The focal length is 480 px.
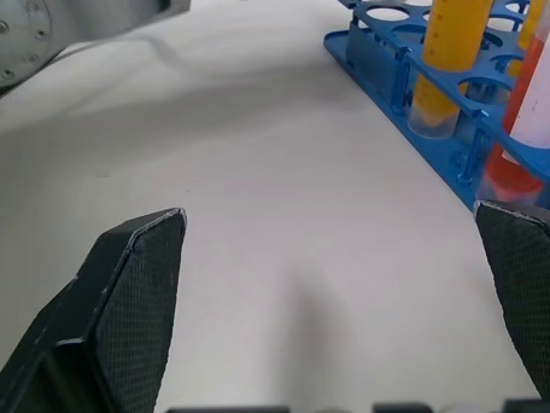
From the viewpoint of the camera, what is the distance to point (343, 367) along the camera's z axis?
0.533 feet

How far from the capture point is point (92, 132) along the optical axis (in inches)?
10.70

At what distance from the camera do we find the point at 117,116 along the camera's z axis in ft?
0.931

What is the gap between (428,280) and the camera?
191mm

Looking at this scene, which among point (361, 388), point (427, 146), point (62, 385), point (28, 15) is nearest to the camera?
point (62, 385)

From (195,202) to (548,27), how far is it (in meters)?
0.160

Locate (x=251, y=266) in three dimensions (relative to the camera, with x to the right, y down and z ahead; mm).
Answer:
(-9, 25, 197)

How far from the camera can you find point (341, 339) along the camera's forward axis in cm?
17.1

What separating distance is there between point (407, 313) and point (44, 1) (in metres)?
0.189

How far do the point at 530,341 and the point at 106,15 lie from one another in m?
0.203

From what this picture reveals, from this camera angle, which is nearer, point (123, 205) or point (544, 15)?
point (544, 15)

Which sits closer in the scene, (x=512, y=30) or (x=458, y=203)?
(x=458, y=203)

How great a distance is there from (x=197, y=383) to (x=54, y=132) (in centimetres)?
18.1

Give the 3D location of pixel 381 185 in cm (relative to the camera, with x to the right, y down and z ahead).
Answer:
(5.4, -1.0, 23.7)

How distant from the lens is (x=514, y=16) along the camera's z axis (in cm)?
28.6

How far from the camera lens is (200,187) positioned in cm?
23.4

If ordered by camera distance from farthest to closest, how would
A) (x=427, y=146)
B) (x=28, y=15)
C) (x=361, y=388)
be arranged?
(x=427, y=146) → (x=28, y=15) → (x=361, y=388)

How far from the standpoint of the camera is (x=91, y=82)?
31.4 cm

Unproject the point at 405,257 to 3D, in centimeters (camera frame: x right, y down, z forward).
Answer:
(5.6, 2.2, 20.0)

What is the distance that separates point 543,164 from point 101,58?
0.290 meters

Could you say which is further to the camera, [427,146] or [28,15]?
[427,146]

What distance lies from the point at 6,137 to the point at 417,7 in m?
0.260

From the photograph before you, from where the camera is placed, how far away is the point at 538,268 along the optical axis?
7.6cm
